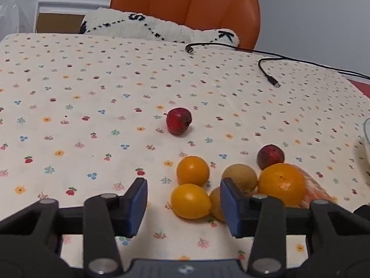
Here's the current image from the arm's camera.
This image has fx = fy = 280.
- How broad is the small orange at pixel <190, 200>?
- 1.1 in
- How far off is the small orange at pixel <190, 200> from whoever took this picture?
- 7.0 in
